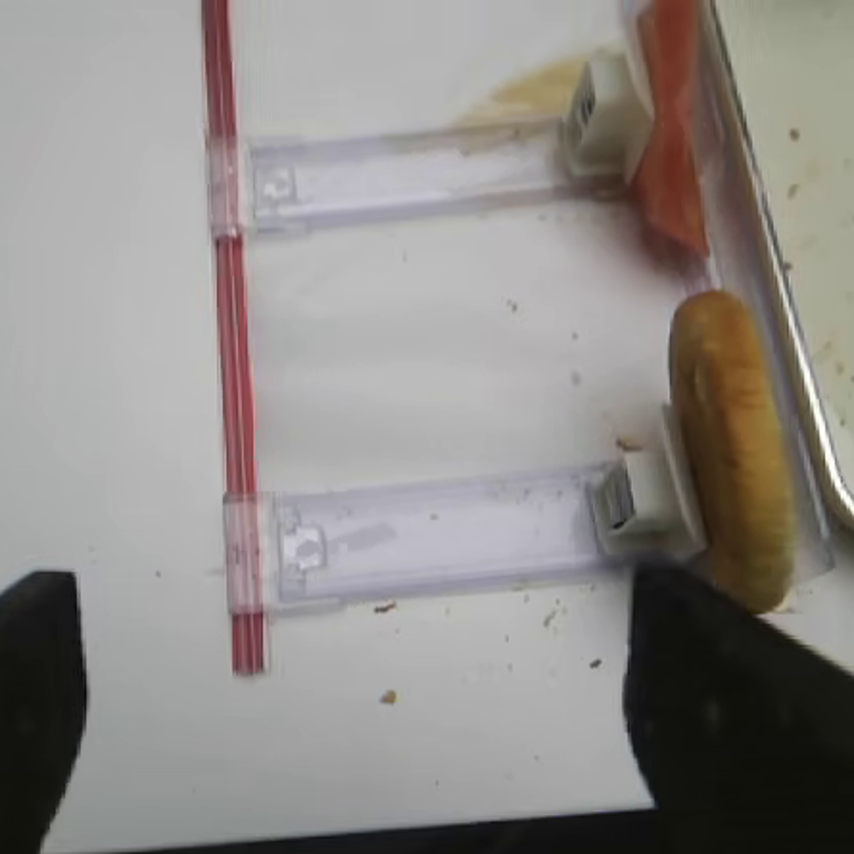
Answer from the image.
<question>Quick check: fingertips to the pale round bun, along the approach axis, how far?</question>
<answer>11.5 cm.</answer>
<question>how far sideways is the pale round bun from the tool tip</question>
<answer>Right: 9.1 cm.</answer>
